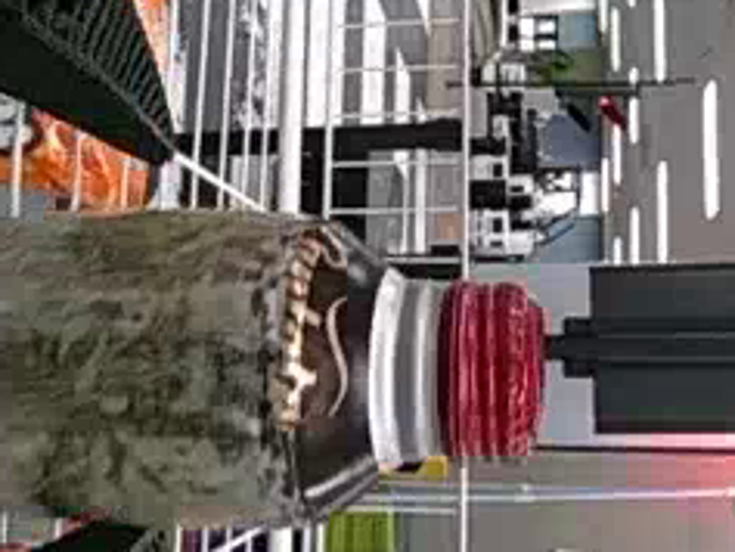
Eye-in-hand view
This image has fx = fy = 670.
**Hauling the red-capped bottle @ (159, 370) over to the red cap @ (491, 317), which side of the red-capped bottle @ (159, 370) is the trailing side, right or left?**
left

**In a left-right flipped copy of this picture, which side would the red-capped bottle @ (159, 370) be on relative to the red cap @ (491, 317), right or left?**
right

